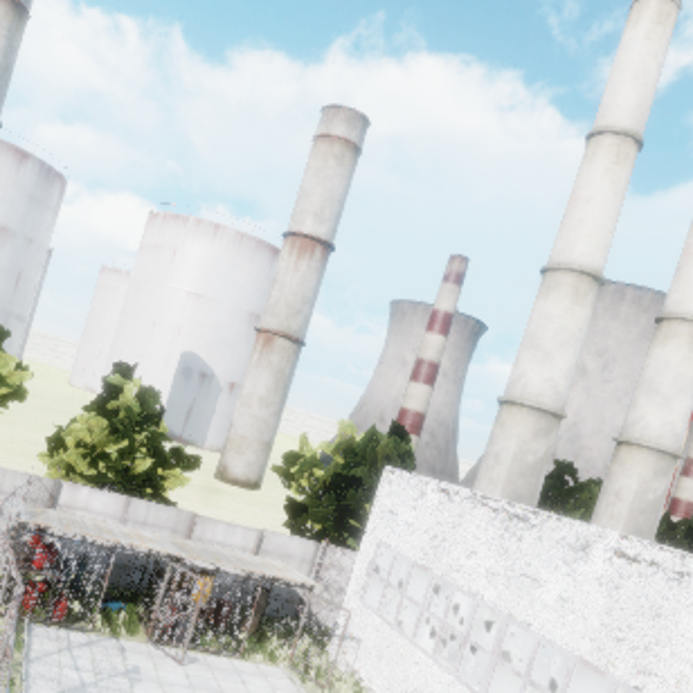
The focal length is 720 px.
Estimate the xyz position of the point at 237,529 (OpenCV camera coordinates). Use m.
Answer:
(-4.71, 7.94, 29.57)

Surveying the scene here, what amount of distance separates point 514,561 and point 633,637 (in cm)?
450

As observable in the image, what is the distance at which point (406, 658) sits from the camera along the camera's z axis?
23.1 m

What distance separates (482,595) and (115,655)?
37.3 ft

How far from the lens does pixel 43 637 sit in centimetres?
2039

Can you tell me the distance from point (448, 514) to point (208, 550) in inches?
356

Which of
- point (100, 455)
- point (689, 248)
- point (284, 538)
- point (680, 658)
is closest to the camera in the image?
point (680, 658)

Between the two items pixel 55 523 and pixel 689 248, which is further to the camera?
pixel 689 248

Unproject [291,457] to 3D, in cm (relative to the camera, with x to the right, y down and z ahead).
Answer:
(-276, 556, 3421)

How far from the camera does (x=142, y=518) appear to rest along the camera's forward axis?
2819cm

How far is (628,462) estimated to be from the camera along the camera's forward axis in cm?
3520

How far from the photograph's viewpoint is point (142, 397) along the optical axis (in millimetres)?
30419

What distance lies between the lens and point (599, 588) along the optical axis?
17.5 m

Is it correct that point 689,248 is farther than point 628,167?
Yes

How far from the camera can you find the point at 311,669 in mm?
24805

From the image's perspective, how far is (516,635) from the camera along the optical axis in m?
27.0

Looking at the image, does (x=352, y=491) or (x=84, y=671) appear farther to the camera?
(x=352, y=491)

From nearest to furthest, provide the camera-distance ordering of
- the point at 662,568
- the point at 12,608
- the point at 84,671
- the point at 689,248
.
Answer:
1. the point at 12,608
2. the point at 662,568
3. the point at 84,671
4. the point at 689,248

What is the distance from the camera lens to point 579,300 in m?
33.0

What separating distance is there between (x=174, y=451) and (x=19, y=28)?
56995 mm

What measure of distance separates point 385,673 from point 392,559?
4032 mm

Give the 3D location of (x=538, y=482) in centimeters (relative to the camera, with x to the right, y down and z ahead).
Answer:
(825, 620, 3218)

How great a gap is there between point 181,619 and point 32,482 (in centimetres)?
816
